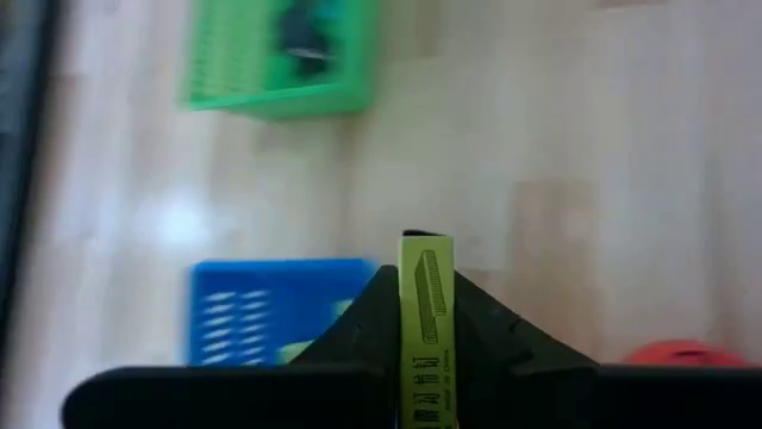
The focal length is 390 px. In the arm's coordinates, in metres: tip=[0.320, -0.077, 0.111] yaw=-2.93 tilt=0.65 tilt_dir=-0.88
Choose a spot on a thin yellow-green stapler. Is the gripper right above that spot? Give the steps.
Thin yellow-green stapler: at (426, 323)
Where the gripper would land: (477, 295)
Offset right in the picture ≈ 0.008 m (measured parallel to the ground, though from here the point appears left of the landing spot)
Offset up in the picture ≈ -0.010 m
Picture right, in the arm's axes = (cos(yaw), sin(yaw)) = (cos(-2.93), sin(-2.93)) = (-0.978, -0.210)
Picture up, in the arm's axes = (-sin(yaw), cos(yaw)) = (0.210, -0.978)
Move = offset right × picture right + offset up × picture up = 0.008 × (-0.978, -0.210) + (-0.010) × (0.210, -0.978) = (-0.010, 0.008) m
Goal = tip + move = (0.320, -0.077) + (-0.010, 0.008) = (0.310, -0.069) m
Length of the move = √((-0.010)² + 0.008²) = 0.013 m
Lined up (within 0.02 m)? 0.013 < 0.02, so yes
